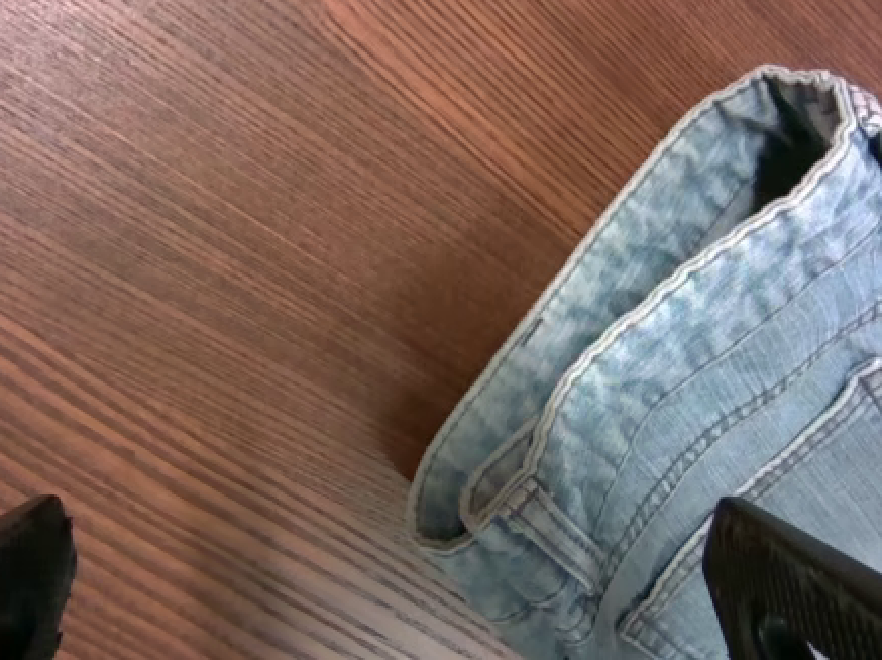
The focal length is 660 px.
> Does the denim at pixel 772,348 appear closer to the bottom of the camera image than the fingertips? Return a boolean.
False.
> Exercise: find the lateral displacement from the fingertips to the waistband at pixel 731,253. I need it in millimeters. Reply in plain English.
Lining my fingers up with the waistband at pixel 731,253 takes a sideways move of 104 mm to the right.
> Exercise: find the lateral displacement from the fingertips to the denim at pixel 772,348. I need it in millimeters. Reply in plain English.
Lining my fingers up with the denim at pixel 772,348 takes a sideways move of 130 mm to the right.
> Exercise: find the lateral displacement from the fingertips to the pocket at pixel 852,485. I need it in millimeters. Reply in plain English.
Lining my fingers up with the pocket at pixel 852,485 takes a sideways move of 181 mm to the right.
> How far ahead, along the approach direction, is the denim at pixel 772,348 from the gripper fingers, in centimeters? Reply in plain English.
The approach-axis offset between the TCP and the denim at pixel 772,348 is 12.3 cm.
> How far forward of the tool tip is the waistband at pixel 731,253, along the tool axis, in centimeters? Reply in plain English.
The approach depth from the fingertips to the waistband at pixel 731,253 is about 11.6 cm.
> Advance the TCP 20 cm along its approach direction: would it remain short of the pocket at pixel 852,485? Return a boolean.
False
